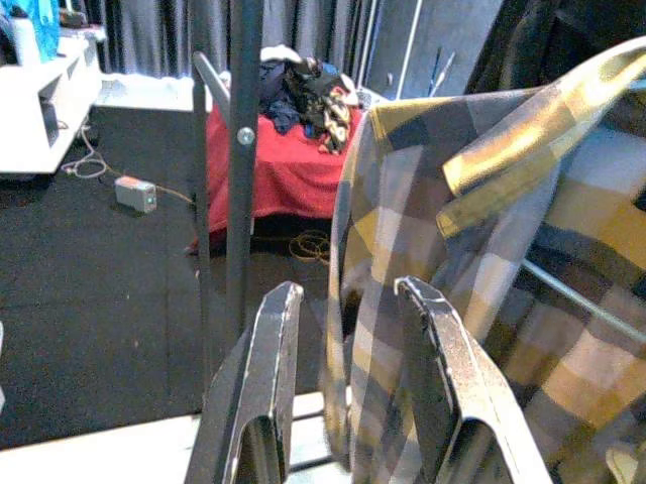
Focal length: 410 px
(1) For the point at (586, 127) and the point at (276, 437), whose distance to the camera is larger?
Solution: the point at (586, 127)
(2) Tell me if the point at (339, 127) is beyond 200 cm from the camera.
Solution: nope
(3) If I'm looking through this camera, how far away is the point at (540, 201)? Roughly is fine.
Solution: 27 cm
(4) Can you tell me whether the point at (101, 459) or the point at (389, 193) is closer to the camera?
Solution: the point at (389, 193)
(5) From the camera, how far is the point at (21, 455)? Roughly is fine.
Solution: 85 cm
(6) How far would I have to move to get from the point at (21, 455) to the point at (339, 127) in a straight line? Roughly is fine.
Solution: 127 cm
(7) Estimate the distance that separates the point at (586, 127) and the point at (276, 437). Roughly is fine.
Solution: 25 cm
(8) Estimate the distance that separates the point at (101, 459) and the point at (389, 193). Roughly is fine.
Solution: 90 cm
